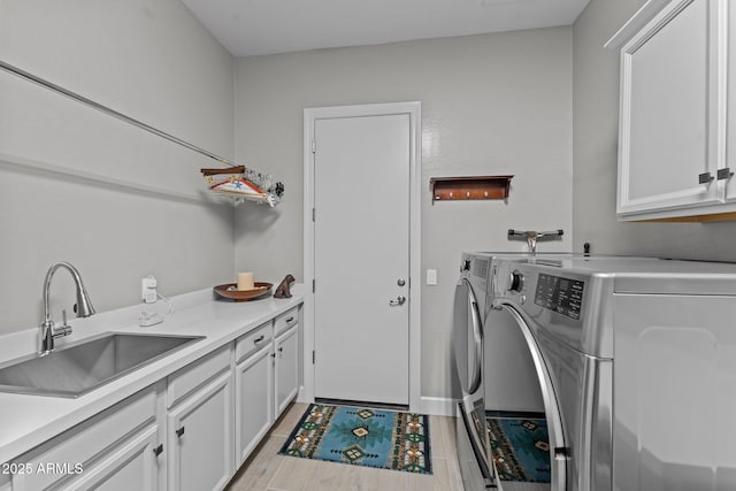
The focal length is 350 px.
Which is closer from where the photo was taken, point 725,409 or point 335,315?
point 725,409

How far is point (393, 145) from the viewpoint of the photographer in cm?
263

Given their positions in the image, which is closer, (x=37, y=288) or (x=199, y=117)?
(x=37, y=288)

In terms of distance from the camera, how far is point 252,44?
8.80 feet

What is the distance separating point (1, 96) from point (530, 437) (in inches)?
80.0

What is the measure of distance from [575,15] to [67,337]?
3.36 m

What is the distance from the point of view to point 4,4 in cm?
127

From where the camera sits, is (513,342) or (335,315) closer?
(513,342)

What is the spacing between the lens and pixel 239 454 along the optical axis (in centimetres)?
180

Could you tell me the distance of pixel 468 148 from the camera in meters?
2.58

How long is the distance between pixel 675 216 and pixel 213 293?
8.29 feet

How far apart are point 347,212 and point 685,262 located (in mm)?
1967

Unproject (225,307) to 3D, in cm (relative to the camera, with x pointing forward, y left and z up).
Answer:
(224, 91, -40)

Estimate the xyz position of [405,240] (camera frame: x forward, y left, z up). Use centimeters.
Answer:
(262, -28, 3)

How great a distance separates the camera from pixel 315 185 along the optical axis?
2.74 m

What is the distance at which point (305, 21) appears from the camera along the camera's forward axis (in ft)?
7.91

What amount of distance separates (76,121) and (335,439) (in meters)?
2.19

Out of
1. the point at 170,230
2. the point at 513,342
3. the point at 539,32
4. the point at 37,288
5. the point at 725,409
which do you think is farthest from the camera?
the point at 539,32

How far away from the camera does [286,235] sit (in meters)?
2.80

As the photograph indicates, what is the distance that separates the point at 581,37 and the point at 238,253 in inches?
115

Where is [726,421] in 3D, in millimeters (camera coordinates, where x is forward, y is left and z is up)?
(621, -631, -310)

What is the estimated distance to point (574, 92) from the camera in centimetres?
244

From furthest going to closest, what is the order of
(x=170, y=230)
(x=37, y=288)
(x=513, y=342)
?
(x=170, y=230) > (x=37, y=288) > (x=513, y=342)
